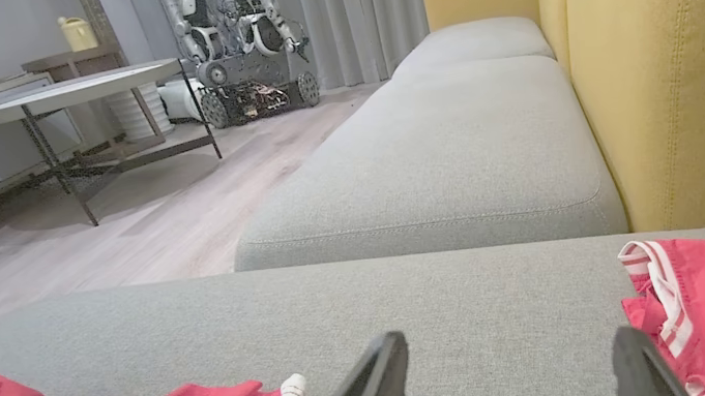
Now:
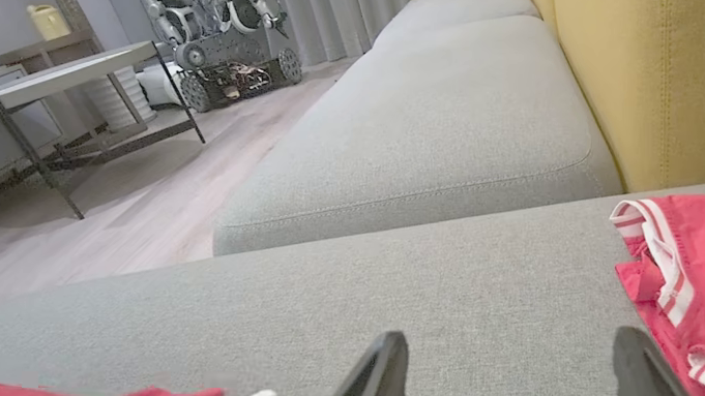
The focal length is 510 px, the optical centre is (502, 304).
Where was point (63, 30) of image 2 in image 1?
[91, 42]
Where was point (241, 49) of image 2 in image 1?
[262, 70]
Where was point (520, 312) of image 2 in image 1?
[533, 338]
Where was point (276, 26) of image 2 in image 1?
[298, 50]
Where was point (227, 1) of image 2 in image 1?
[251, 24]
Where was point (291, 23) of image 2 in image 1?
[312, 48]
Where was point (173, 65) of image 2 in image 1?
[195, 82]
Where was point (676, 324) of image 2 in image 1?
[676, 355]
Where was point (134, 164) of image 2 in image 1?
[150, 175]
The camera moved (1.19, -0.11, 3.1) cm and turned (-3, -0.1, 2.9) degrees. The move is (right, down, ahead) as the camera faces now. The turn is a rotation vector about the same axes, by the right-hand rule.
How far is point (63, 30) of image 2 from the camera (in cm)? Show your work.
Same point in image 1: (91, 42)
Lens distortion: too large to triangulate
Estimated depth ≈ 255.0 cm
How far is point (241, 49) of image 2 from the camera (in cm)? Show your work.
Same point in image 1: (262, 70)
Lens distortion: small
Without the rotation = (262, 70) rotated by (3, 0.1, -2.9) degrees = (245, 50)
Disparity in x = 245 − 241 = 4 px, too small to triangulate
Estimated depth ≈ 305.6 cm
